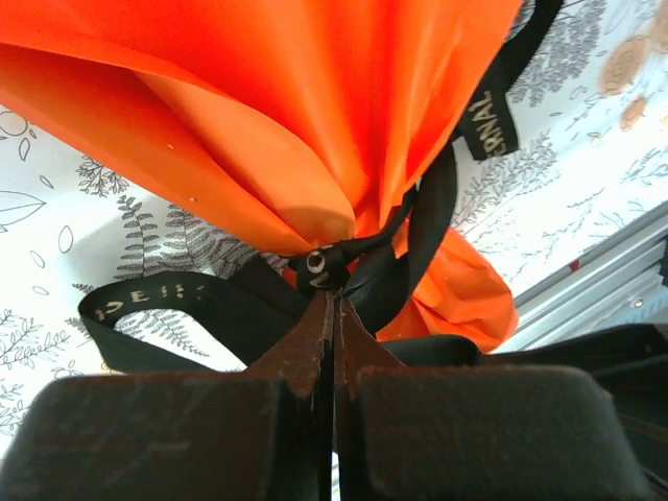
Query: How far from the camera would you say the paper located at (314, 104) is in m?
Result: Approx. 0.14 m
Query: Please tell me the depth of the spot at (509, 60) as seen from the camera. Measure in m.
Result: Approx. 0.18 m
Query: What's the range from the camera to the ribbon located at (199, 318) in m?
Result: Approx. 0.18 m
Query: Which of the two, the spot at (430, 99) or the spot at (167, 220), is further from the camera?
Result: The spot at (167, 220)
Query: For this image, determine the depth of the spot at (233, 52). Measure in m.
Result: Approx. 0.13 m
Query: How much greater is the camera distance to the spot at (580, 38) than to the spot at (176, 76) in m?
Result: Approx. 0.09 m
